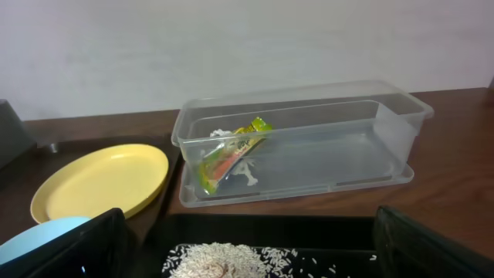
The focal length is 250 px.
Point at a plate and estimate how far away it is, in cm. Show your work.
Pixel: (113, 177)
Edge pixels: (41, 186), (163, 178)
Span in the image = √((163 − 41)² + (186 − 178)²) = 122 px
True span ≈ 18.2 cm
Distance = focal length × true span / span in the image = 250 × 18.2 / 122 = 37.3 cm
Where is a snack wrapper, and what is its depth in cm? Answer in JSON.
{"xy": [220, 161], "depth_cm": 33.4}
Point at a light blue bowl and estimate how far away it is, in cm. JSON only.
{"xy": [33, 238], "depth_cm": 25.5}
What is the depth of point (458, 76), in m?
0.573
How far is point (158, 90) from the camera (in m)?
0.601
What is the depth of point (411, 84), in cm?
58.4
